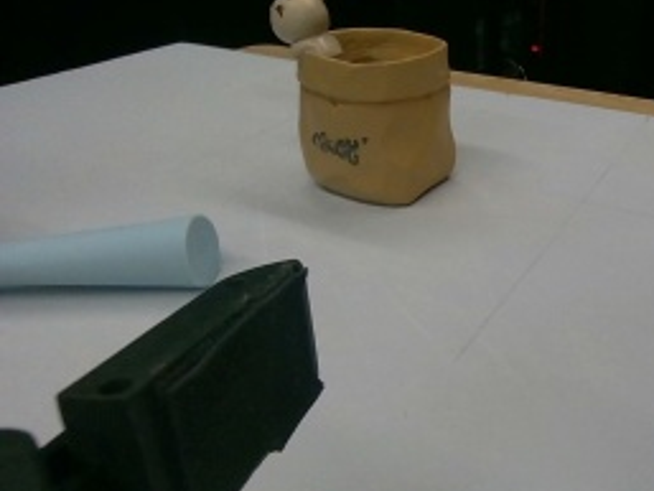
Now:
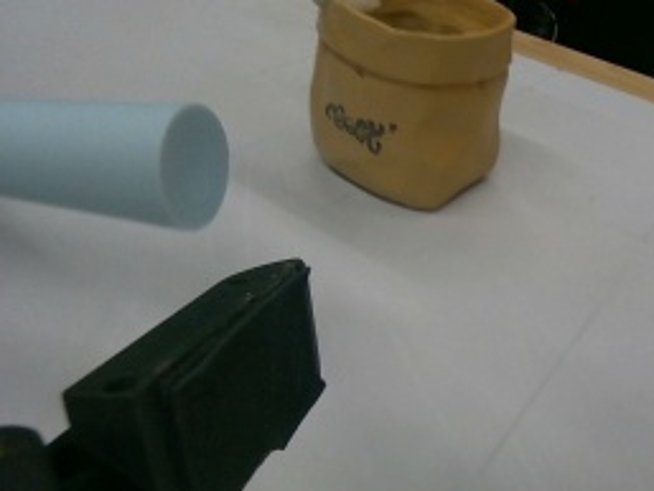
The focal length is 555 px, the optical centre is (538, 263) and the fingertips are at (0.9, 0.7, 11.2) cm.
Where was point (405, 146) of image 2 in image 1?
[377, 152]
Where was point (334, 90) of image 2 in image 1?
[316, 122]
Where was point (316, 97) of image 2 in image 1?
[304, 133]
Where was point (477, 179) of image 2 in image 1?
[442, 179]
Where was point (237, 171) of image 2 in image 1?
[250, 201]
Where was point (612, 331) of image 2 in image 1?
[556, 264]
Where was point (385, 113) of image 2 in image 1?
[357, 130]
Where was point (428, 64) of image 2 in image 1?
[383, 85]
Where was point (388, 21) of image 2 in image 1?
[349, 60]
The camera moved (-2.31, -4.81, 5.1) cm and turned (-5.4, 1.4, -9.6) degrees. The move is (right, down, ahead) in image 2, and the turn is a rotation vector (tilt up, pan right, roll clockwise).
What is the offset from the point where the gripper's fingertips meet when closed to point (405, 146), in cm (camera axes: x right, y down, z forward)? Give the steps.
Same point in image 1: (377, 152)
Lens distortion: small
Without the rotation = (377, 152) rotated by (5.4, -1.4, 9.6) degrees = (384, 68)
Disparity in y = 68 − 146 = -78 px
Pixels from centre = 68 − 263 = -195 px
Depth = (focal length × move down − pixels from centre × move ahead) / disparity = (555 × (-4.81) − (-195) × 5.1) / (-78) = (-2669.55 − (-994.5)) / (-78) = -1675.05 / (-78) = 21.5 cm
Right of the camera = (x − centre x) × depth / focal length = (405 − 538) × 21.5 / 555 = -5.2 cm
Down from the camera = (y − centre y) × depth / focal length = (146 − 263) × 21.5 / 555 = -4.5 cm
Offset = (right, down, depth) − fingertips = (-5.2, -4.5, 21.5) − (0.9, 0.7, 11.2) = (-6.1, -5.2, 10.3) cm
Between the fingers? no
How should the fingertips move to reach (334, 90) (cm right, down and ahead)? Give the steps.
Same point in image 1: (316, 122)
Lens distortion: small
Without the rotation = (316, 122) rotated by (5.4, -1.4, 9.6) degrees = (325, 25)
Disparity in y = 25 − 90 = -65 px
Pixels from centre = 25 − 263 = -238 px
Depth = (focal length × move down − pixels from centre × move ahead) / disparity = (555 × (-4.81) − (-238) × 5.1) / (-65) = (-2669.55 − (-1213.8)) / (-65) = -1455.75 / (-65) = 22.4 cm
Right of the camera = (x − centre x) × depth / focal length = (334 − 538) × 22.4 / 555 = -8.2 cm
Down from the camera = (y − centre y) × depth / focal length = (90 − 263) × 22.4 / 555 = -7.0 cm
Offset = (right, down, depth) − fingertips = (-8.2, -7.0, 22.4) − (0.9, 0.7, 11.2) = (-9.1, -7.7, 11.2) cm
Between the fingers? no
